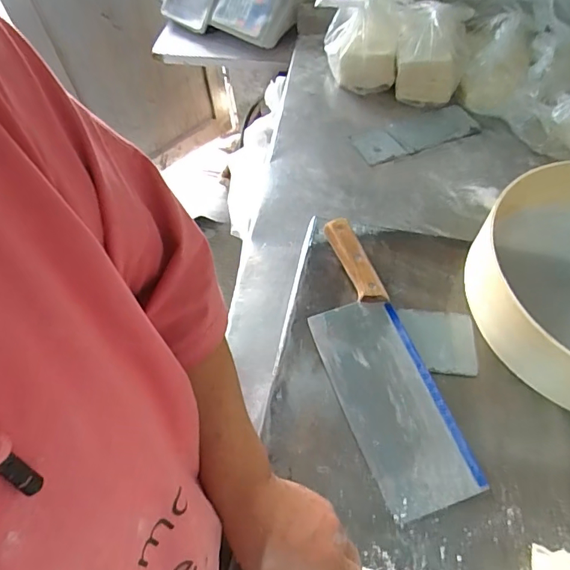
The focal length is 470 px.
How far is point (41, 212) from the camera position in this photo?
18.6 centimetres

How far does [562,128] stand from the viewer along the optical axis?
634mm

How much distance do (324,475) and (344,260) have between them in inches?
9.22

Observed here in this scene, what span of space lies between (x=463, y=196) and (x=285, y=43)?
0.48 metres

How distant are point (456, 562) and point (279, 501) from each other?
0.17 meters

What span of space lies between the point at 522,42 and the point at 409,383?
22.87 inches

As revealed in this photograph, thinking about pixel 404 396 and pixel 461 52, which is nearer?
pixel 404 396

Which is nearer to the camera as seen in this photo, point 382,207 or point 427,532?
point 427,532

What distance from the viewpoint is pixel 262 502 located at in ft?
1.14

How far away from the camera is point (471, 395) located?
0.47 metres

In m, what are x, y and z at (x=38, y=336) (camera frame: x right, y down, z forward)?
(-0.094, 0.020, 0.178)

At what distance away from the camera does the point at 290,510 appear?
13.67 inches

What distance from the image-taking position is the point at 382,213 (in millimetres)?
632

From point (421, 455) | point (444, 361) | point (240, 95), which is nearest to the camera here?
point (421, 455)

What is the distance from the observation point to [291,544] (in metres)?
0.33

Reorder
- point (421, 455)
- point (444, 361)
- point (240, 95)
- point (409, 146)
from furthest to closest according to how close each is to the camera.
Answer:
point (240, 95), point (409, 146), point (444, 361), point (421, 455)

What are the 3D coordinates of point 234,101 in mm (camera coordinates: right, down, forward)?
(-165, -595, 1515)

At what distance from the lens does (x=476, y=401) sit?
466mm

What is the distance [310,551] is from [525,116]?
64.7 centimetres

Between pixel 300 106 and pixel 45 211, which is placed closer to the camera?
pixel 45 211

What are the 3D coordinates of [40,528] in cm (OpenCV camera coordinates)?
(-9.0, 9.0, 17.2)

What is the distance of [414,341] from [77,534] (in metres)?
0.39

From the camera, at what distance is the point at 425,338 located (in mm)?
501
